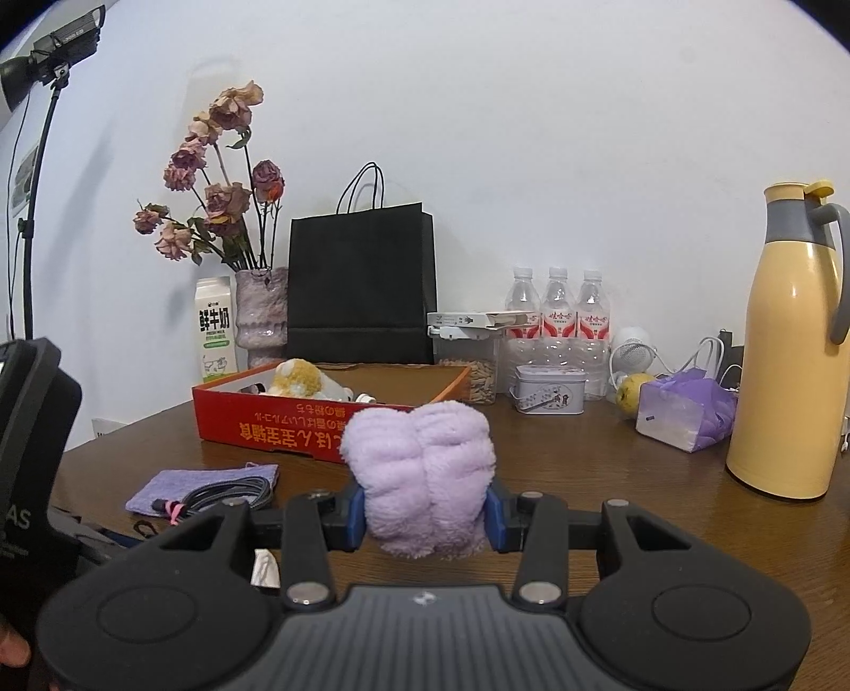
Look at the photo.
### How wide is the fluffy purple towel at (x=423, y=466) from the gripper's point of view?
roughly 42 millimetres

### Range to the red cardboard box at (x=237, y=416)?
roughly 435 millimetres

### Please tell me the depth of the fluffy purple towel at (x=423, y=466) as seen from the camera.
roughly 123 millimetres

